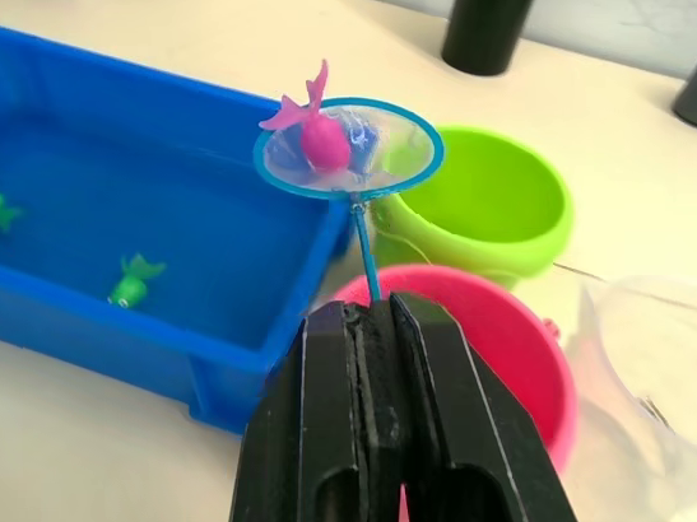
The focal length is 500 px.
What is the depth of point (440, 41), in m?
0.569
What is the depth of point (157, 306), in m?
0.279
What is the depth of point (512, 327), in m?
0.229
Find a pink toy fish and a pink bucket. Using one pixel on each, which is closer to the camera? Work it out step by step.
Pink toy fish: at (325, 143), depth ≈ 19.8 cm
Pink bucket: at (517, 343), depth ≈ 22.8 cm
Compare the depths: 19.8 < 22.8
Closer to the camera: pink toy fish
